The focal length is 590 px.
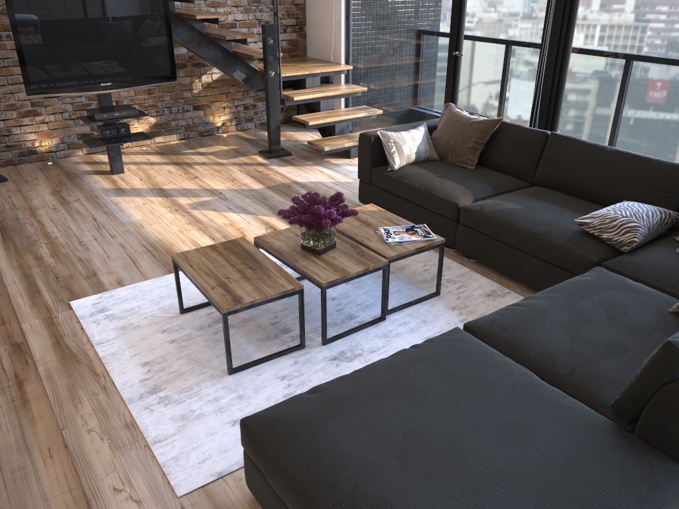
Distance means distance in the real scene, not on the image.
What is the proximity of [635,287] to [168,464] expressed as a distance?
212 centimetres

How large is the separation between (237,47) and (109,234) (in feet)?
9.48

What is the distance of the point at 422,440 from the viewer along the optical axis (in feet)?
5.83

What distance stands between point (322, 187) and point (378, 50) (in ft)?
5.97

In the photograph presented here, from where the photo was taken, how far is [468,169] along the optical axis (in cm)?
420

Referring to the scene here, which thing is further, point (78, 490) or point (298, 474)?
point (78, 490)

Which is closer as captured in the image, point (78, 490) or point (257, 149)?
point (78, 490)

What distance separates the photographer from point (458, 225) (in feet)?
12.2

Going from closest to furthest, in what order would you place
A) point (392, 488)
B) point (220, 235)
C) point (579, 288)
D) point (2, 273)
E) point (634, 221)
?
point (392, 488) → point (579, 288) → point (634, 221) → point (2, 273) → point (220, 235)

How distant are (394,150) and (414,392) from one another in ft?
8.35

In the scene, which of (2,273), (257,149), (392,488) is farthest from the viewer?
(257,149)

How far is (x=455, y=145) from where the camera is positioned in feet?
13.9

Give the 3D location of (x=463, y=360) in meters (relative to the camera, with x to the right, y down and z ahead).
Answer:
(0.46, 0.36, 2.16)

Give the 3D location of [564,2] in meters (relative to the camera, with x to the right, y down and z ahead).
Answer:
(1.56, -1.81, 4.08)

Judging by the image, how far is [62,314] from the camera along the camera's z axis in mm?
3146

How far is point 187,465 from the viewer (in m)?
2.18

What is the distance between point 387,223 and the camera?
3.36 meters

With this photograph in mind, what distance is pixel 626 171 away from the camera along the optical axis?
345 centimetres

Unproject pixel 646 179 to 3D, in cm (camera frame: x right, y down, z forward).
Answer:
(175, -48, 336)

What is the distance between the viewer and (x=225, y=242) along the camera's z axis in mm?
3118

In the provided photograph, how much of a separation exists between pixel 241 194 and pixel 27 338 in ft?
7.30

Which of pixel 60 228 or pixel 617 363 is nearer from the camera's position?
pixel 617 363

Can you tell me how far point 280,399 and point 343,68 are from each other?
446 centimetres
